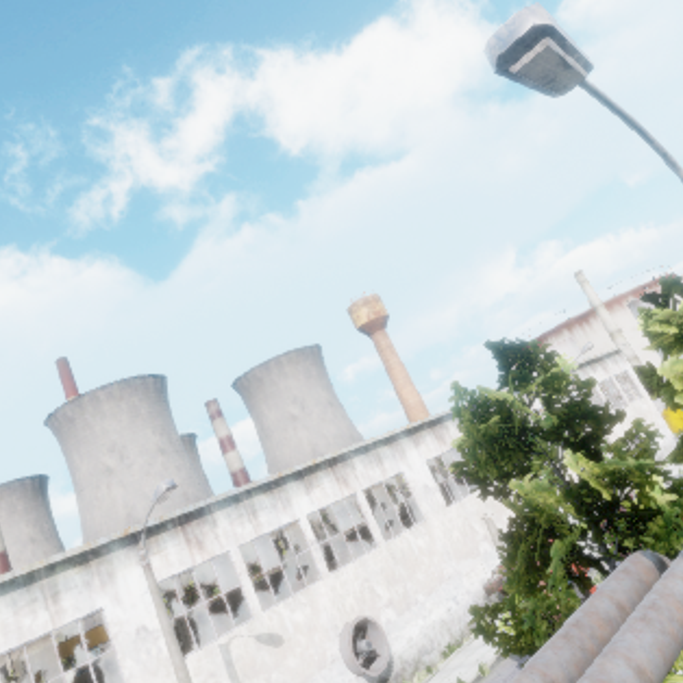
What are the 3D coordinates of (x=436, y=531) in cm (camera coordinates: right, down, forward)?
(455, 947, 3731)

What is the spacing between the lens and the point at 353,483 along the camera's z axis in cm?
3469

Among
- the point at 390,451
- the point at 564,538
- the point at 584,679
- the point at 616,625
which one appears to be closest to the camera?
the point at 584,679

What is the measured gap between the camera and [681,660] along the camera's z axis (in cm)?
1207

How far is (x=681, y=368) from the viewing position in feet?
80.1

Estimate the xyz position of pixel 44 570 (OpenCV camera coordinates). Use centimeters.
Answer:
(-981, 739, 2293)

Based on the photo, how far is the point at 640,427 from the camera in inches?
526

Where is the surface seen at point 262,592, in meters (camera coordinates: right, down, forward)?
(-5.51, 16.18, 47.41)

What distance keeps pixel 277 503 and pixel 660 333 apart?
1666 cm

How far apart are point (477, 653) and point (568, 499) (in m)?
22.4

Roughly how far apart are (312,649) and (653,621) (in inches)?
896

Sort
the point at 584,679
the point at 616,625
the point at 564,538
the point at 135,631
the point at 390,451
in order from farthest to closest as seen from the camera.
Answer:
the point at 390,451
the point at 135,631
the point at 564,538
the point at 616,625
the point at 584,679

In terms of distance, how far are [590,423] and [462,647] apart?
23.9m

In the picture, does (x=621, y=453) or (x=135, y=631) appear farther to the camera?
(x=135, y=631)

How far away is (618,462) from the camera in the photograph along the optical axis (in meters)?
12.5

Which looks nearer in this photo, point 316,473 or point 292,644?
point 292,644

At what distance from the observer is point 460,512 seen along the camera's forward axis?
39.4 metres

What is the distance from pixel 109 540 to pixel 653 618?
20.0m

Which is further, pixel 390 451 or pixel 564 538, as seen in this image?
pixel 390 451

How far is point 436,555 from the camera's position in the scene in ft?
120

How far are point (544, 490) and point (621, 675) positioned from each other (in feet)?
18.4

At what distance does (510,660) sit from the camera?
96.4 ft

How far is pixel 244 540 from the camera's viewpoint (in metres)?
28.9
